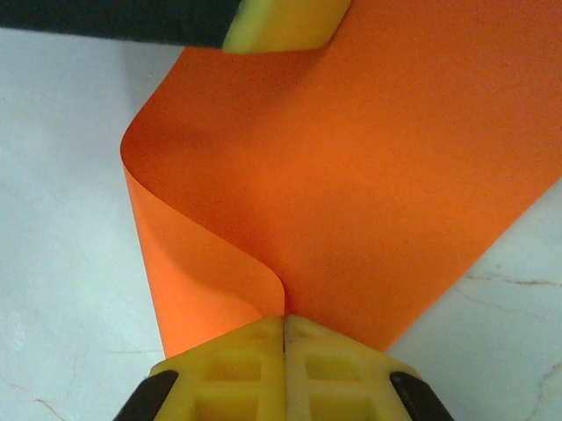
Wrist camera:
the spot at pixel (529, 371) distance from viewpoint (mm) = 77
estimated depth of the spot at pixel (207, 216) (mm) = 108
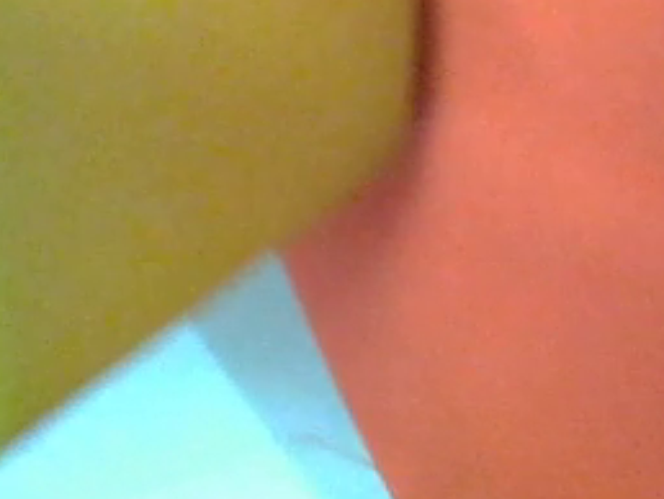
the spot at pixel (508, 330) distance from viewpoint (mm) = 77
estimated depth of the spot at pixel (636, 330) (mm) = 70
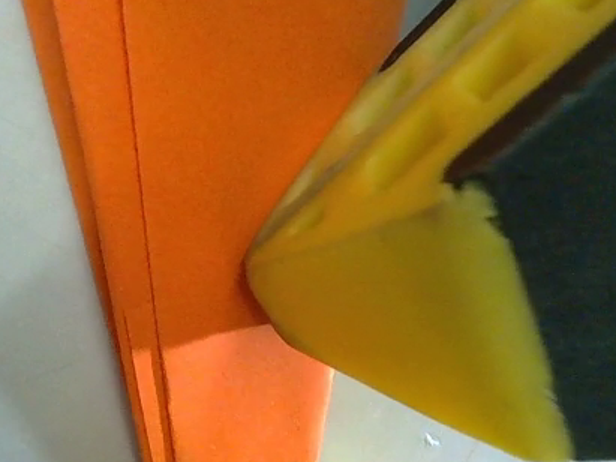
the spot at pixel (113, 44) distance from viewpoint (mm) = 69
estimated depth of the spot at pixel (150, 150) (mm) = 73
